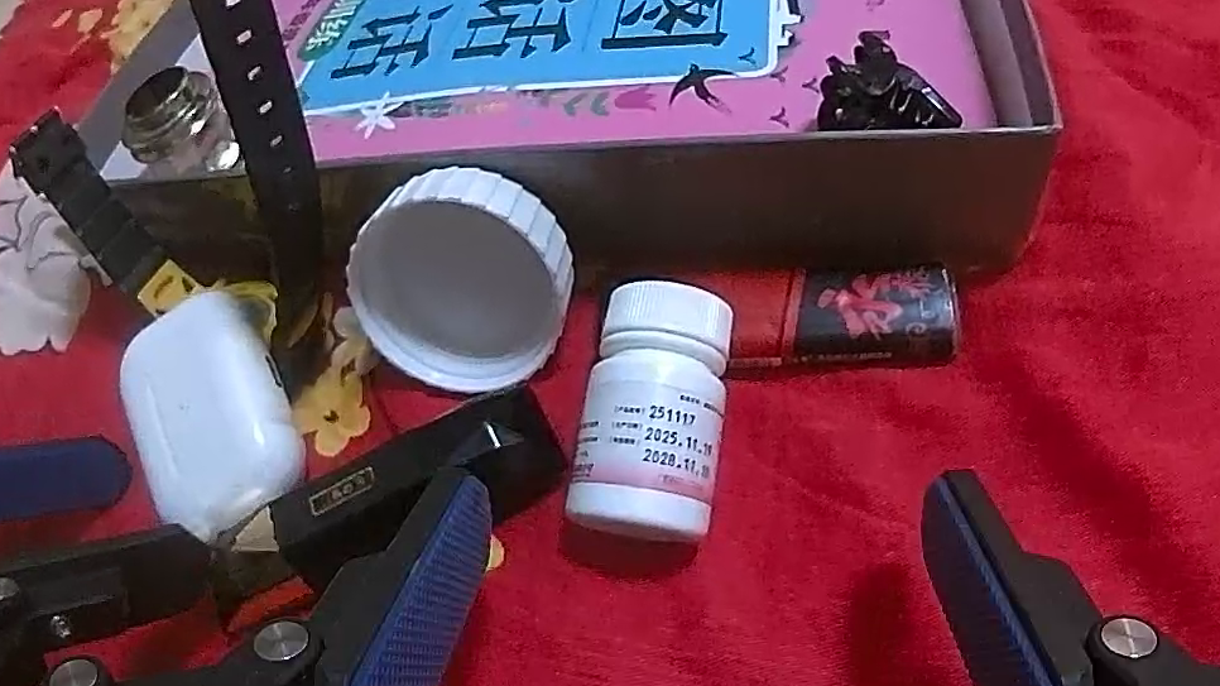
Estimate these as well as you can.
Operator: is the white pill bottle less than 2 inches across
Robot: yes
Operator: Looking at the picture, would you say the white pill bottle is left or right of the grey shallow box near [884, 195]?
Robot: left
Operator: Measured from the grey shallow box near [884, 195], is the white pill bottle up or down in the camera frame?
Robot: down
